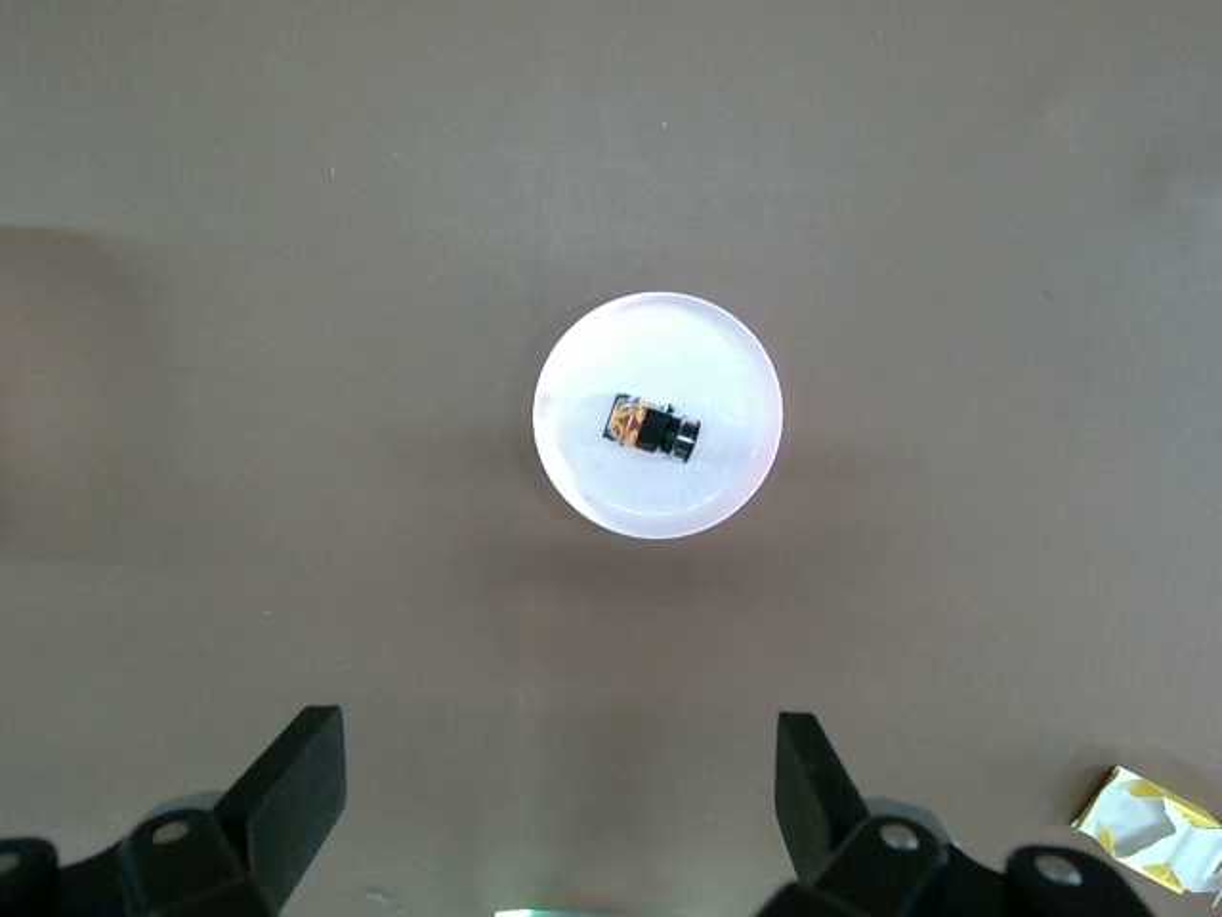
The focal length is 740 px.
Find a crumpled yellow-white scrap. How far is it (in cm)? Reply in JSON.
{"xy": [1146, 826], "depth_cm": 61.3}
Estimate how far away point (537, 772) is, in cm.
62.7
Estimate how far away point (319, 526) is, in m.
0.586
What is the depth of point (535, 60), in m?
0.516
